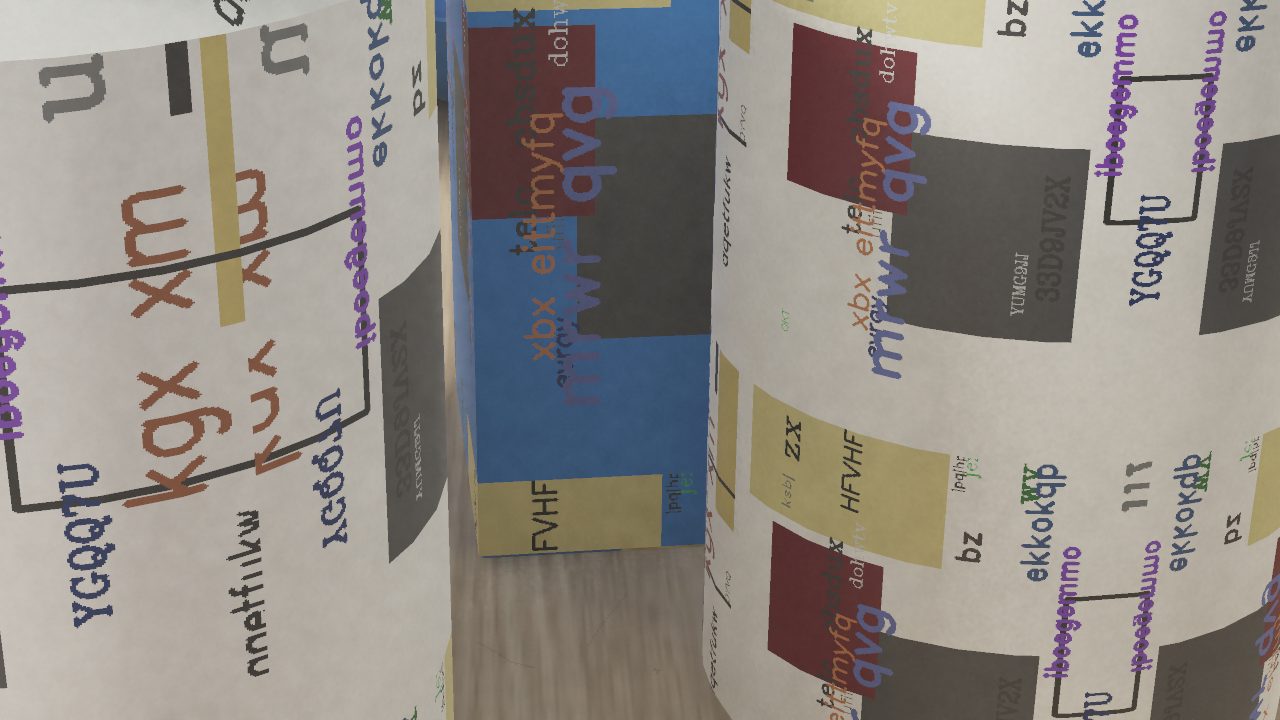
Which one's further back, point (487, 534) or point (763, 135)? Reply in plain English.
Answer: Of point (487, 534) and point (763, 135), the one with the larger depth is point (487, 534).
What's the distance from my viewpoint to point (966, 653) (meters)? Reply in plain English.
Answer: The camera is separated from point (966, 653) by 0.253 m.
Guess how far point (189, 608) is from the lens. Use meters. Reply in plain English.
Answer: Seen from the camera, point (189, 608) lies at a depth of 0.197 m.
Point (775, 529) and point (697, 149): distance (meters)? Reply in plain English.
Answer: As the crow flies, point (775, 529) to point (697, 149) is 0.067 m.
